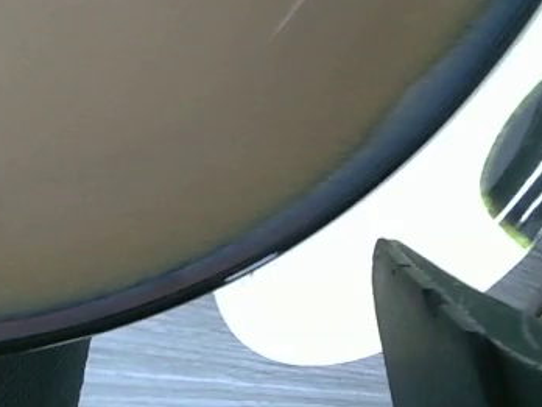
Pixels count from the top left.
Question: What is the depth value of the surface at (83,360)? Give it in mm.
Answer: 136 millimeters

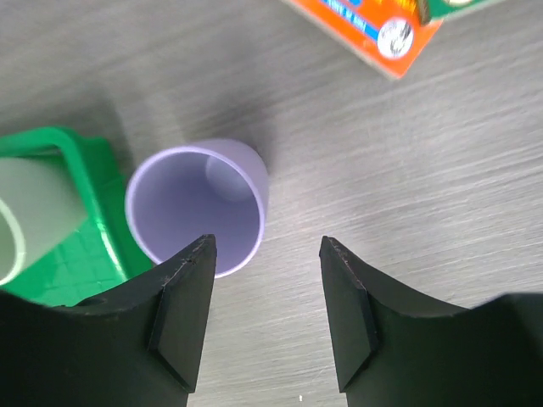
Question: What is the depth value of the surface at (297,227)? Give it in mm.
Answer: 294 millimeters

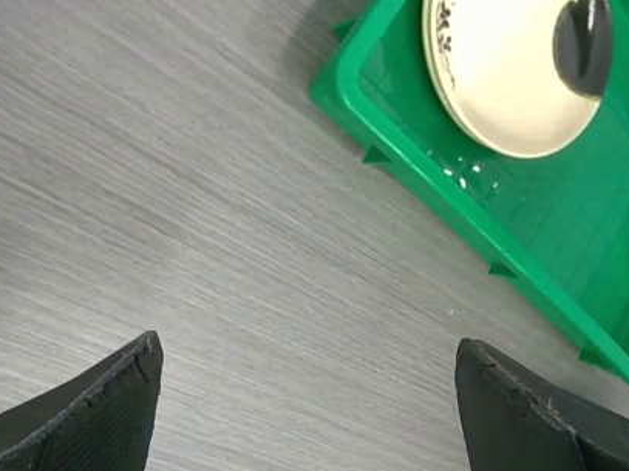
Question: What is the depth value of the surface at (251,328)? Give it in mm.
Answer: 343 millimeters

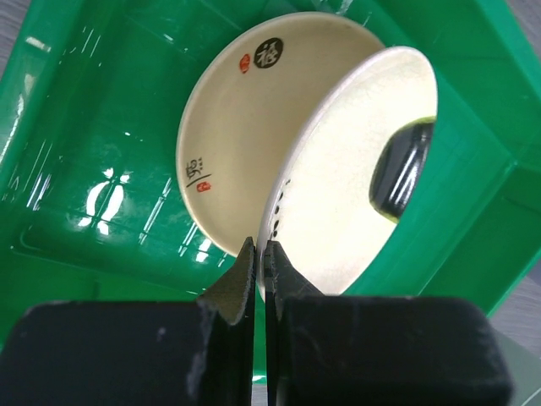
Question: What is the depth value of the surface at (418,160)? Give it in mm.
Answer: 212 millimeters

